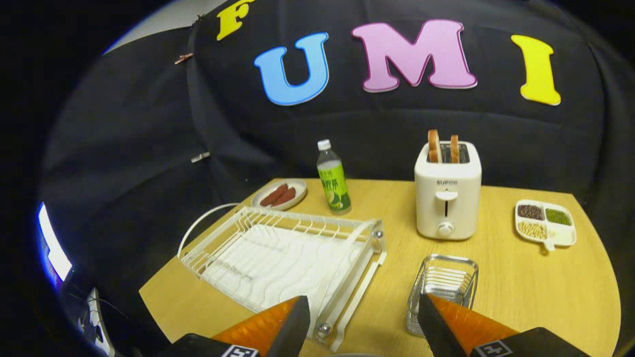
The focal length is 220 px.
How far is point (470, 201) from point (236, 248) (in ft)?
1.772

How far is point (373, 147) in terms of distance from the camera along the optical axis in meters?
0.701

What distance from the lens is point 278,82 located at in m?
0.741

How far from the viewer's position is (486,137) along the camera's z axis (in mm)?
509

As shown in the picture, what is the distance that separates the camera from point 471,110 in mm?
501

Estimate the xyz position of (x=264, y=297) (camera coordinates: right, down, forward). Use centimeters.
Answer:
(-10.9, 24.0, 34.4)

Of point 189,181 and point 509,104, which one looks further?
point 189,181

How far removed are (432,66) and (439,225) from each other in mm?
507

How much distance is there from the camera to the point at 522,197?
0.387 metres

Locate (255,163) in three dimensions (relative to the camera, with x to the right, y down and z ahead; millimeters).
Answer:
(-295, -89, 1021)

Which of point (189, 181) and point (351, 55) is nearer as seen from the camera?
point (351, 55)

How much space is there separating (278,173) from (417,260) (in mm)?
766

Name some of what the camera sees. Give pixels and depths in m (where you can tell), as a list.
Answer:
- divided tray [545, 222]: 0.261 m
- white dish rack [284, 258]: 0.436 m
- wire basket [444, 286]
- small dish [279, 195]: 0.723 m
- toaster [447, 190]: 0.310 m
- table [536, 286]: 0.173 m

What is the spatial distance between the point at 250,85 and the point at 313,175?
1.673 feet

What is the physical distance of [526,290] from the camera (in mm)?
176

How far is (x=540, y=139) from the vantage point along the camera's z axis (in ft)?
1.350

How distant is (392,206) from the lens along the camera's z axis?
520mm

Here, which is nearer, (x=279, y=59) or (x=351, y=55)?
(x=351, y=55)
